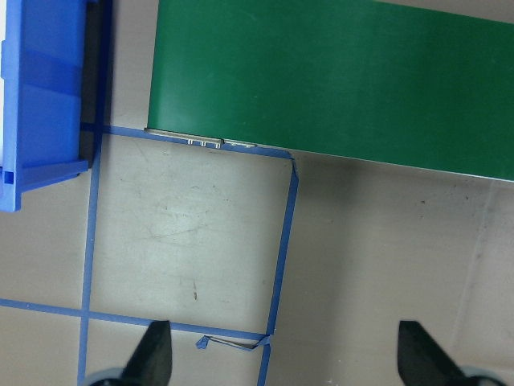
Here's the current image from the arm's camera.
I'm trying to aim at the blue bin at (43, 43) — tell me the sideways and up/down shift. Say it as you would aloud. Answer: Left by twenty-one centimetres, up by seventeen centimetres.
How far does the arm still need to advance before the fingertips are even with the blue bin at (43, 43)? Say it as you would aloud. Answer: Twenty centimetres.
